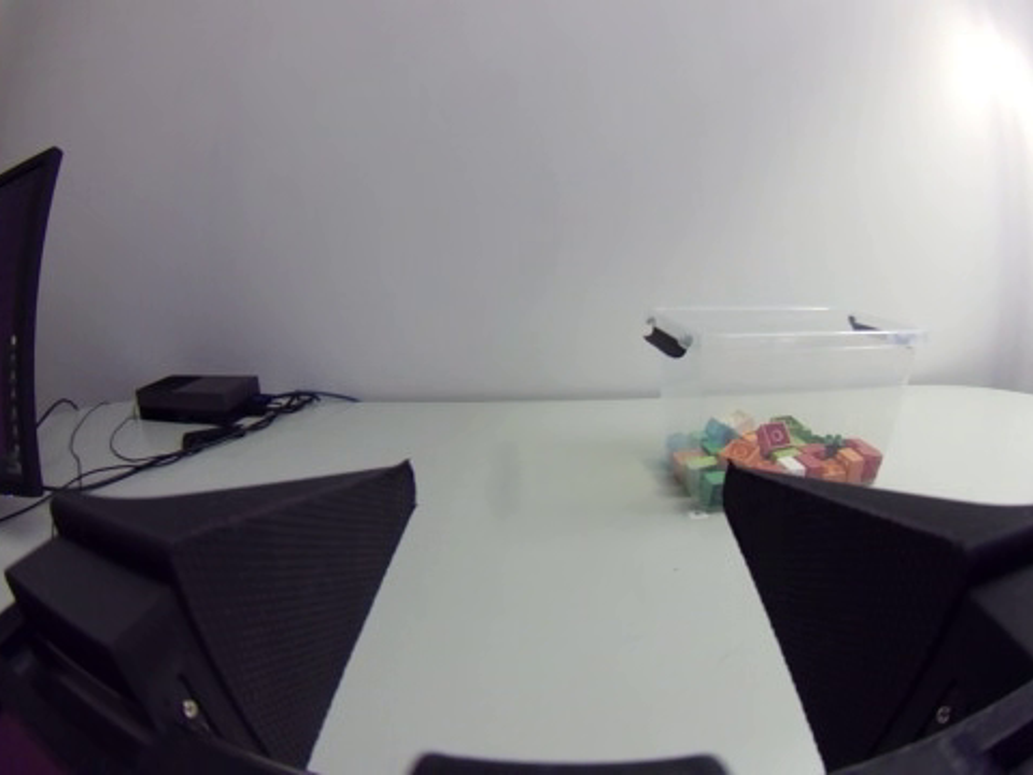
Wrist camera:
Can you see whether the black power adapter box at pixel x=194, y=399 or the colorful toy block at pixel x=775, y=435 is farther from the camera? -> The black power adapter box
